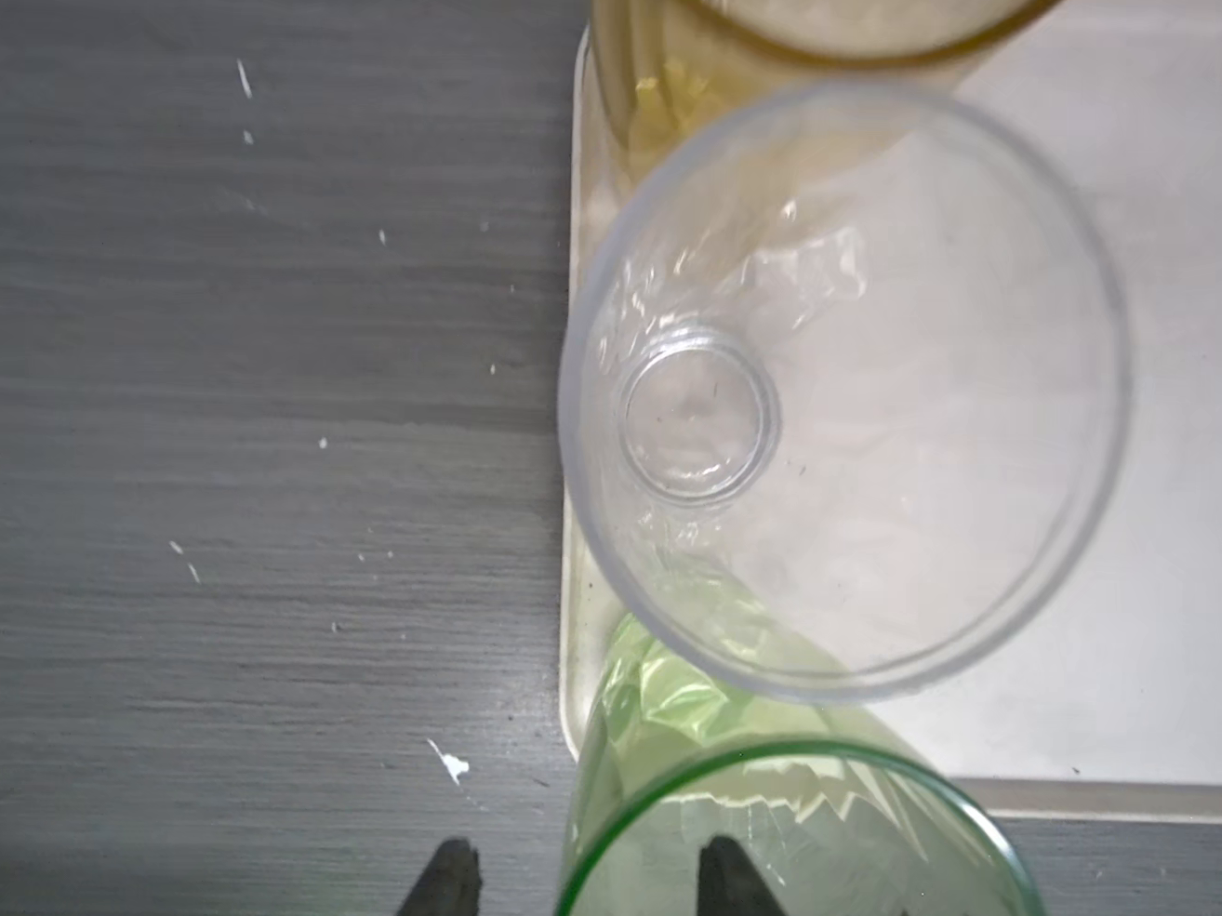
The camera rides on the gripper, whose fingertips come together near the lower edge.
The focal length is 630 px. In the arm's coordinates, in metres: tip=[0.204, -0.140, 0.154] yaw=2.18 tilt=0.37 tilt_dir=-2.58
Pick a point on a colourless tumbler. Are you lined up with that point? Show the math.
Colourless tumbler: at (843, 393)
Where the gripper would land: (571, 630)
Error right in the picture ≈ 0.098 m
Error up in the picture ≈ 0.081 m
Picture right, in the arm's axes = (cos(yaw), sin(yaw)) = (cos(2.18), sin(2.18)) = (-0.572, 0.820)
Picture up, in the arm's axes = (-sin(yaw), cos(yaw)) = (-0.820, -0.572)
Move = error right × picture right + error up × picture up = 0.098 × (-0.572, 0.820) + 0.081 × (-0.820, -0.572) = (-0.122, 0.034) m
Goal = tip + move = (0.204, -0.140) + (-0.122, 0.034) = (0.082, -0.106) m
Length of the move = √((-0.122)² + 0.034²) = 0.127 m
Lined up (within 0.02 m)? 0.127 ≥ 0.02, so no
